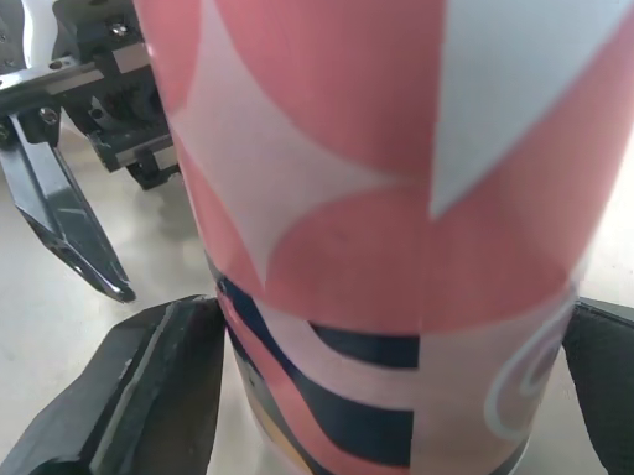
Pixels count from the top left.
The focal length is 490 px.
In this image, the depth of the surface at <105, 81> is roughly 14.9 cm.
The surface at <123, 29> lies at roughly 14.9 cm from the camera.
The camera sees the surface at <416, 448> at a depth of 7.3 cm.
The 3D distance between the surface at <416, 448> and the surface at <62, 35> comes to 15.3 cm.
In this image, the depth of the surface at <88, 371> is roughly 6.5 cm.
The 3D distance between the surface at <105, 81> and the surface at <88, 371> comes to 11.1 cm.
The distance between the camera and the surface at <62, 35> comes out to 15.2 cm.
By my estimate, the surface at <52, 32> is 15.4 cm from the camera.
